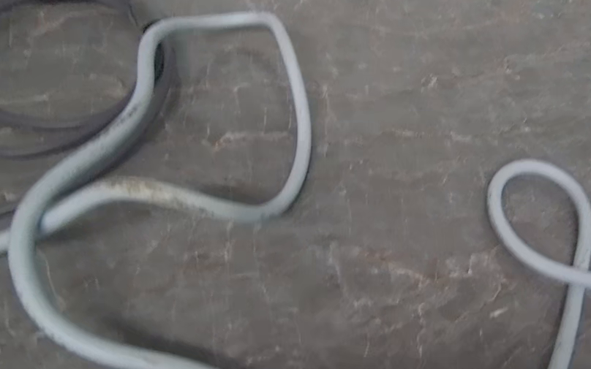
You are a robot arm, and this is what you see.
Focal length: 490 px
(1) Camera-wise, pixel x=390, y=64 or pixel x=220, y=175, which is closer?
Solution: pixel x=220, y=175
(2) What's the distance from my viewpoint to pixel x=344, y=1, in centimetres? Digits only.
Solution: 35.8
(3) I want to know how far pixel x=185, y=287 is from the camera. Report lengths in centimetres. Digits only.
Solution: 22.2
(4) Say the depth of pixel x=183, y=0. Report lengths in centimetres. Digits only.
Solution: 35.8
